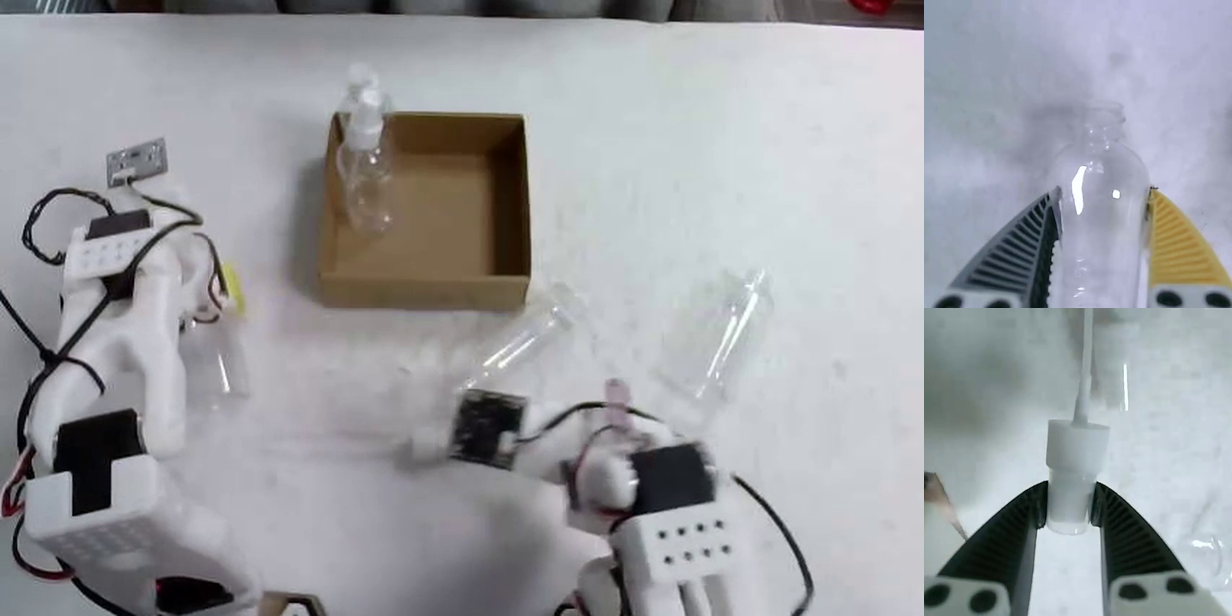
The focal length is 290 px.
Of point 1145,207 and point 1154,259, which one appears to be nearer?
point 1154,259

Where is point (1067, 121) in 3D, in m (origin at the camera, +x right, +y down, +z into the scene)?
(-0.005, -0.014, 0.127)

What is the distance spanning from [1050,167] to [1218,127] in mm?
76

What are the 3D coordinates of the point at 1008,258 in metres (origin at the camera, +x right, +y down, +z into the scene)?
(-0.021, 0.032, 0.090)

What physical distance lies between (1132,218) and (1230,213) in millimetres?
50

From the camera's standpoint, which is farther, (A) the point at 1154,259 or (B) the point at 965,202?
(B) the point at 965,202

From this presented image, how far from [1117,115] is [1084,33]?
0.035 m

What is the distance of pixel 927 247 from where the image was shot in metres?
0.151

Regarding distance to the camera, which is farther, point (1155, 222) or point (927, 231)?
point (927, 231)

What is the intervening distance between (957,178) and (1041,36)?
0.074 meters

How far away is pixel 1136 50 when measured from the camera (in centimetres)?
11.6

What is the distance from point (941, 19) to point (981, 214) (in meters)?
0.086

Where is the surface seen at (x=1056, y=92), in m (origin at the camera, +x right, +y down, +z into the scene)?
(-0.009, -0.026, 0.123)

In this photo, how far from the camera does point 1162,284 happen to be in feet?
0.264

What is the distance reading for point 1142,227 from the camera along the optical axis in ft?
0.425

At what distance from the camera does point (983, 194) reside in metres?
0.140

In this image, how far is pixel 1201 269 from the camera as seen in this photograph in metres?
0.085

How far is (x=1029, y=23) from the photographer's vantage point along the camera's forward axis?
0.116 meters

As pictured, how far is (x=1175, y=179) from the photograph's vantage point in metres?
0.132

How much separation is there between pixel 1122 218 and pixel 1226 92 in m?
0.070

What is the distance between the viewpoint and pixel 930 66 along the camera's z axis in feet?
0.403
